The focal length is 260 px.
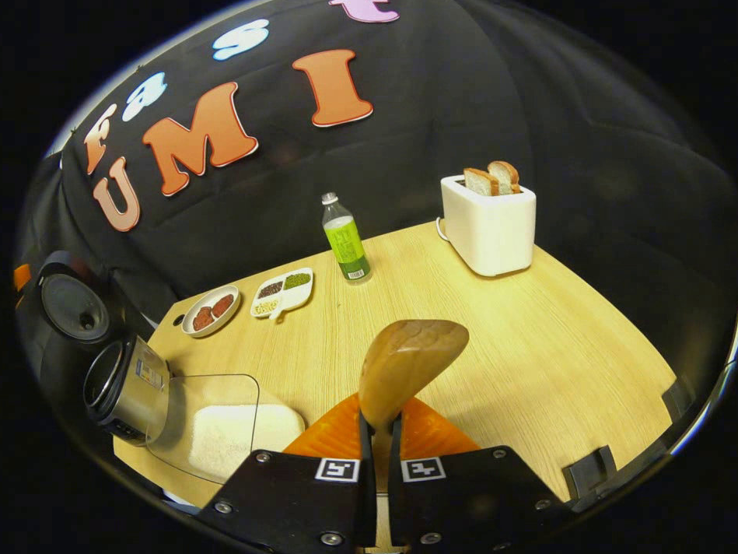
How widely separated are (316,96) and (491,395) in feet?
2.550

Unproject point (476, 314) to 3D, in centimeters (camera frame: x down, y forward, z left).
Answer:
(6.3, 34.8, -16.0)

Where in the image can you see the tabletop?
[523,362]

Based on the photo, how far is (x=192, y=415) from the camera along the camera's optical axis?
28.5cm

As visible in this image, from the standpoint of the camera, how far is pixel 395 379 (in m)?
0.086

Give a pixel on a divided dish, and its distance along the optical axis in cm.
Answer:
(282, 292), 55.8 cm

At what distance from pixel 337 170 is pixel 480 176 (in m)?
0.395

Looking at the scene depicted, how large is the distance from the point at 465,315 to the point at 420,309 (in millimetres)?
76

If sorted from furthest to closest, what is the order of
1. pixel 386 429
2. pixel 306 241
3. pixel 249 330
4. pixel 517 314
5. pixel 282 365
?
pixel 306 241 > pixel 249 330 > pixel 282 365 > pixel 517 314 > pixel 386 429

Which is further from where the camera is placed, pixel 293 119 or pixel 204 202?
pixel 204 202

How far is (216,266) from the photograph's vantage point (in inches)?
29.41

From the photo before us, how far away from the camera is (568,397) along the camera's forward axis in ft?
0.592

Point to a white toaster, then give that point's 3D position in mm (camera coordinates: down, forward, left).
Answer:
(488, 226), at (-90, 350, -184)

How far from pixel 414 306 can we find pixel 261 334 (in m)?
0.304

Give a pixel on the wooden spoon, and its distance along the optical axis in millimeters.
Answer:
(407, 362), 82 millimeters

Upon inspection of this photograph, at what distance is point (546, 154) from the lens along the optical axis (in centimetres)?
53.1

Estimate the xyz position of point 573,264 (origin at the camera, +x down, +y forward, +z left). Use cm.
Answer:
(-4.9, 61.9, -66.2)

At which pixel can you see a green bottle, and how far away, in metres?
(344, 241), 0.465 metres

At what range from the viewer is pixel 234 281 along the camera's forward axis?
0.786 metres

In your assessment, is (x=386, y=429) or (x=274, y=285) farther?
(x=274, y=285)

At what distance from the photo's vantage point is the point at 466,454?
0.202ft

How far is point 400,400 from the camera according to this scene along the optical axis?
91 mm

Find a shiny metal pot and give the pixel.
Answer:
[127, 385]
